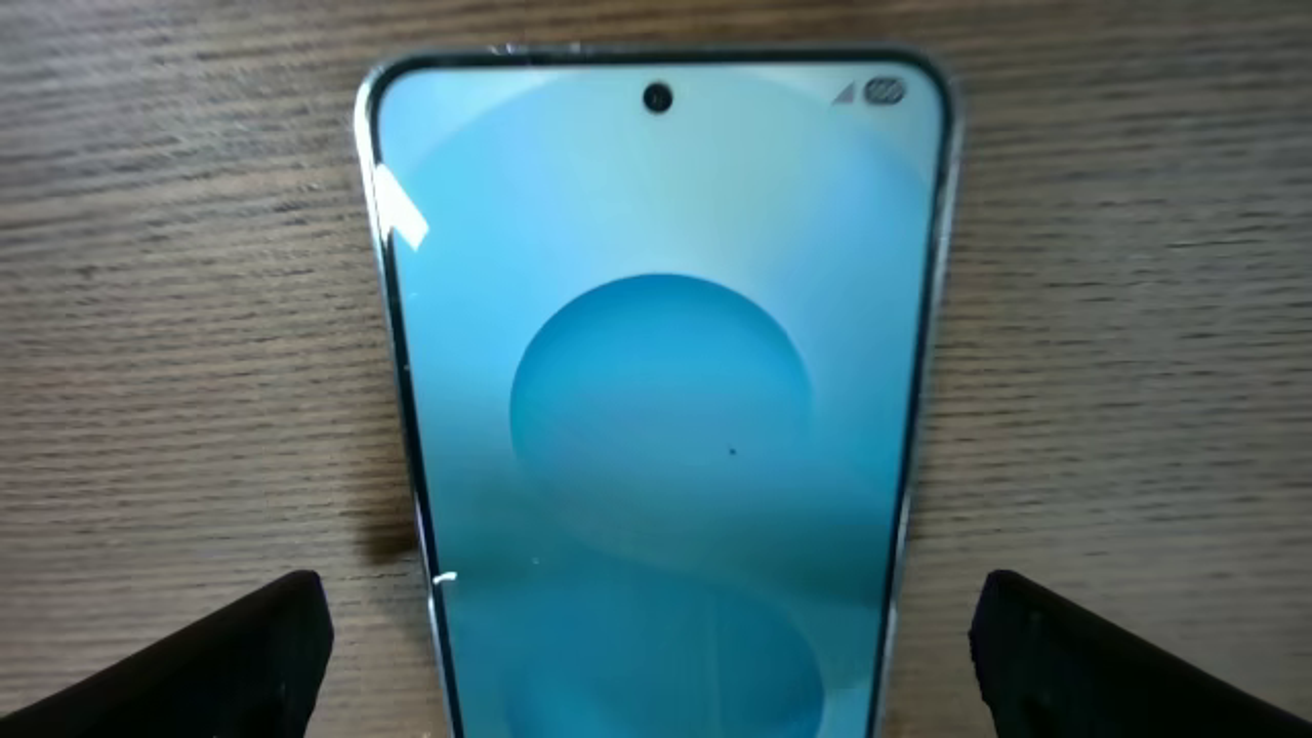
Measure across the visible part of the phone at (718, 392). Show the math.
Physical span ≈ 7.1 cm
Endpoints: (400, 392), (919, 392)
Span in the image = 919 - 400 = 519 px
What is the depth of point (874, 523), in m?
0.098
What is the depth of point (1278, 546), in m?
0.108
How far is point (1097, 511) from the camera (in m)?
0.105
